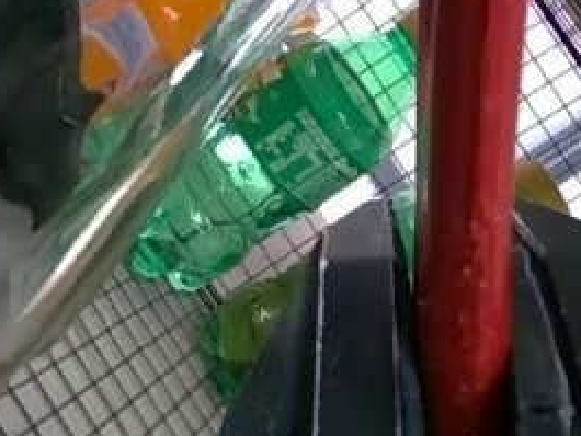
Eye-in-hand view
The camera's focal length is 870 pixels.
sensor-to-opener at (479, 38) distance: 6 cm
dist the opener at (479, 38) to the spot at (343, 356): 3 cm
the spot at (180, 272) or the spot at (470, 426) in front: The spot at (470, 426)
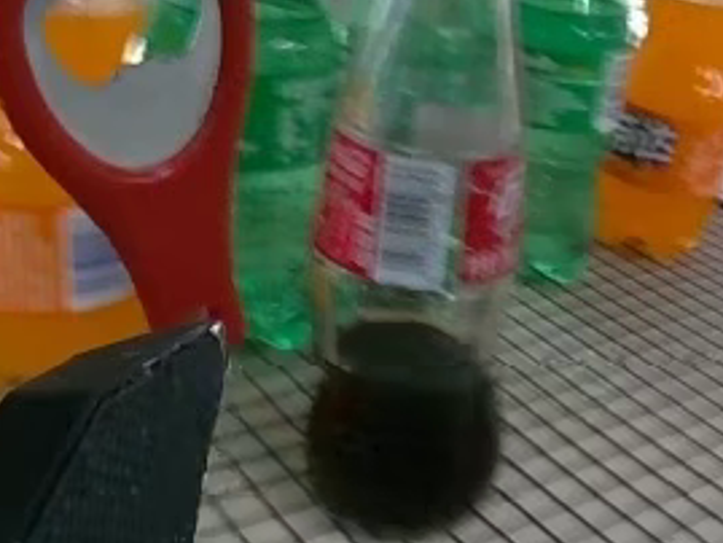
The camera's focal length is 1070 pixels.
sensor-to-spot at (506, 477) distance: 31 cm
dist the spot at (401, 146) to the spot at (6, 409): 18 cm
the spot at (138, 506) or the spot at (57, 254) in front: The spot at (138, 506)
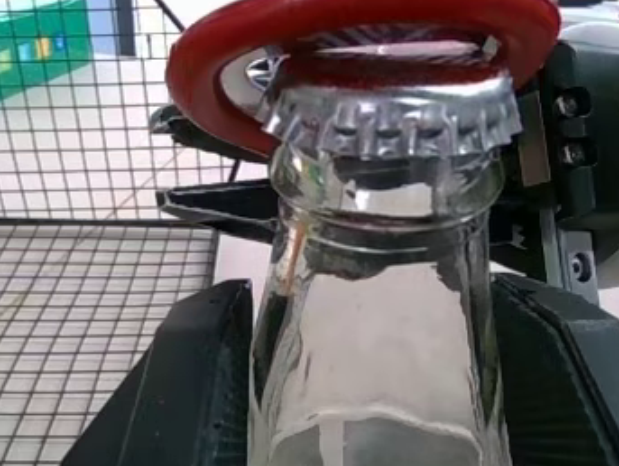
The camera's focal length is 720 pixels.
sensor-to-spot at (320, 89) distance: 8 cm
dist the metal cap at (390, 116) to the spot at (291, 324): 3 cm
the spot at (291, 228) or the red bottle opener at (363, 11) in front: The red bottle opener at (363, 11)
